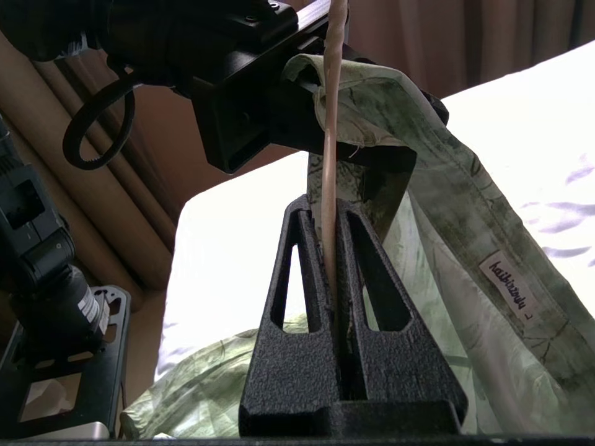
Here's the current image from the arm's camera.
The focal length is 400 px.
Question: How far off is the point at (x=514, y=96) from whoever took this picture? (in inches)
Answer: 28 in.

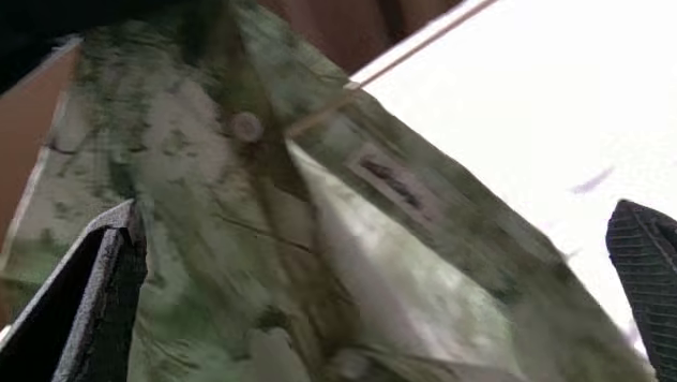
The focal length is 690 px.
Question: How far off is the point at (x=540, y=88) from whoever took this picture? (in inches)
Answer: 29 in.

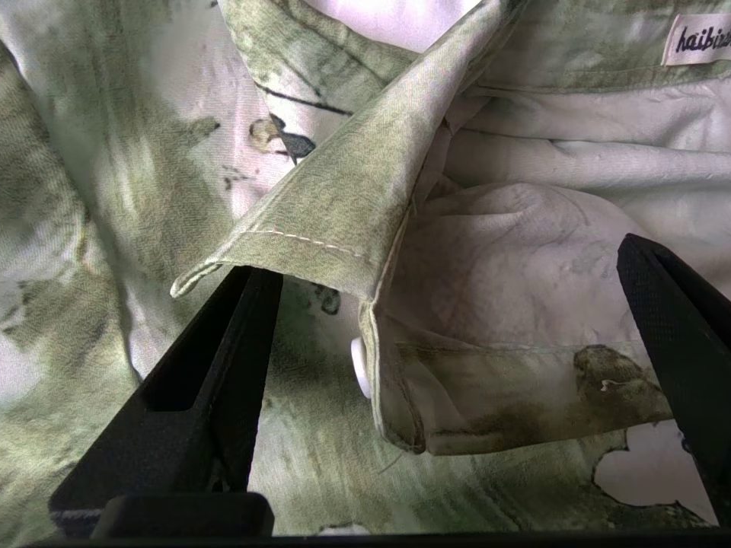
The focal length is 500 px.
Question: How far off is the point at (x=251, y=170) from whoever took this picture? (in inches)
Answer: 6 in.

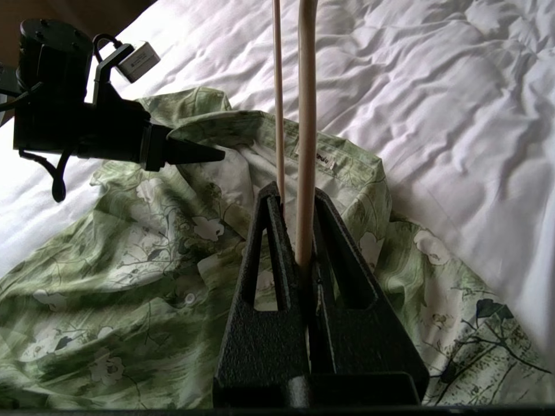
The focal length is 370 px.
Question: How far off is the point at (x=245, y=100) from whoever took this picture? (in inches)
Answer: 21 in.

